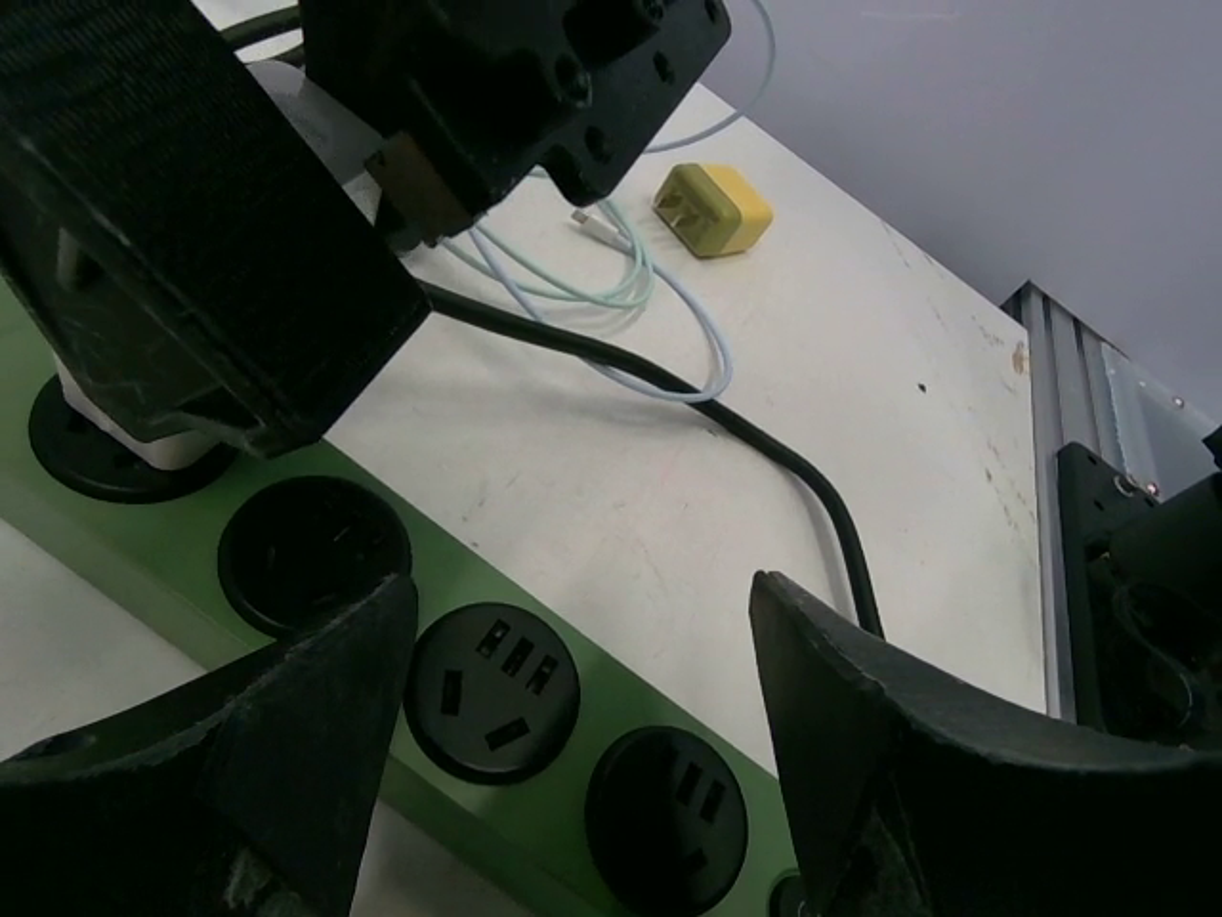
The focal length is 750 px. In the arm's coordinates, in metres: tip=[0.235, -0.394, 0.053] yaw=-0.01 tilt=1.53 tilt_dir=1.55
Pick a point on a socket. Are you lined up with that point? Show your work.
Socket: pixel (493, 686)
Spot straight below the gripper: (541, 635)
Offset right in the picture ≈ -0.009 m
Offset up in the picture ≈ -0.013 m
Picture right, in the arm's axes = (cos(yaw), sin(yaw)) = (cos(-0.01), sin(-0.01)) = (1.000, -0.010)
Picture up, in the arm's axes = (-sin(yaw), cos(yaw)) = (0.010, 1.000)
Move = offset right × picture right + offset up × picture up = -0.009 × (1.000, -0.010) + (-0.013) × (0.010, 1.000) = (-0.009, -0.013) m
New position = tip + move = (0.235, -0.394) + (-0.009, -0.013) = (0.226, -0.407) m
Length of the move = √((-0.009)² + (-0.013)²) = 0.016 m
Lined up (within 0.02 m)? 0.016 < 0.02, so yes
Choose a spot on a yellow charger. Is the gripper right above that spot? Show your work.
Yellow charger: pixel (711, 205)
Spot straight below the gripper: (541, 635)
Offset right in the picture ≈ 0.072 m
Offset up in the picture ≈ 0.238 m
Picture right, in the arm's axes = (cos(yaw), sin(yaw)) = (cos(-0.01), sin(-0.01)) = (1.000, -0.010)
Picture up, in the arm's axes = (-sin(yaw), cos(yaw)) = (0.010, 1.000)
Move = offset right × picture right + offset up × picture up = 0.072 × (1.000, -0.010) + 0.238 × (0.010, 1.000) = (0.074, 0.237) m
New position = tip + move = (0.235, -0.394) + (0.074, 0.237) = (0.309, -0.157) m
Length of the move = √(0.074² + 0.237²) = 0.248 m
Lined up (within 0.02 m)? 0.248 ≥ 0.02, so no
